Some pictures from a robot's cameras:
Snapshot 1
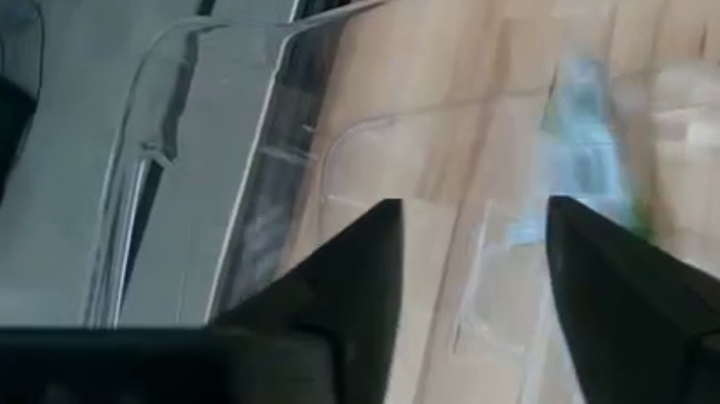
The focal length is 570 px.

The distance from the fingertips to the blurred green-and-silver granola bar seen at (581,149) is 135 mm.
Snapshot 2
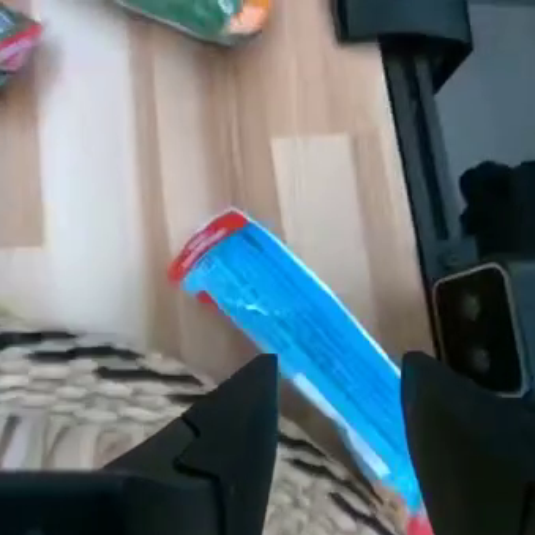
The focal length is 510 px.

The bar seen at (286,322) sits 58 mm from the gripper's fingertips.
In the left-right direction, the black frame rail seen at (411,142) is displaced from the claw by 40 mm right.
